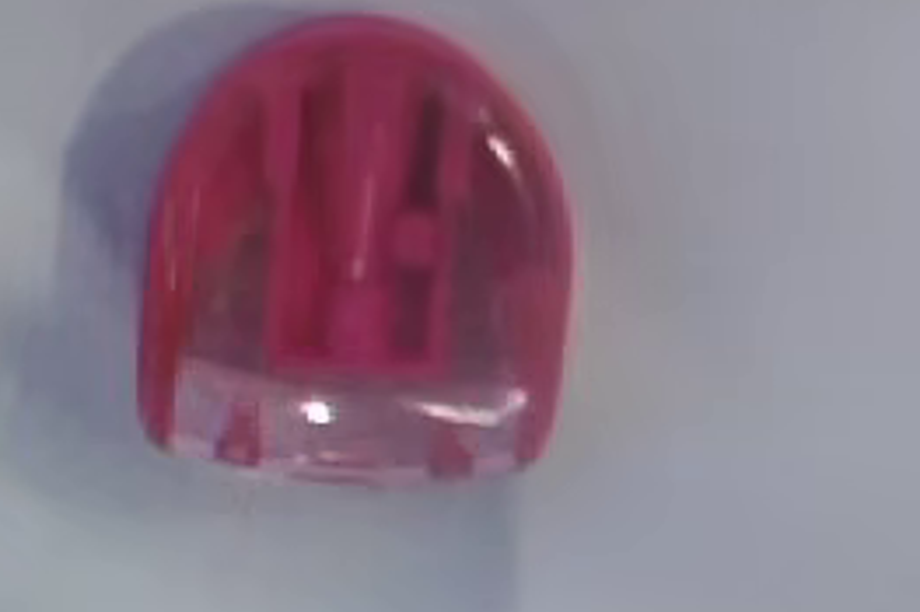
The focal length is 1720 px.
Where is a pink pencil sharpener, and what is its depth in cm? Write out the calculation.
Pixel: (358, 253)
Endpoints: (344, 478), (378, 14)
Size in the image = √((378 − 344)² + (478 − 14)²) = 465 px
Actual size ≈ 4.0 cm
Depth = focal length × actual size ÷ size in the image = 1720 × 4.0 ÷ 465 = 14.8 cm
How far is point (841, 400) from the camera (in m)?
0.17
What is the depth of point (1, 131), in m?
0.15
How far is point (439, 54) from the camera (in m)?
0.14
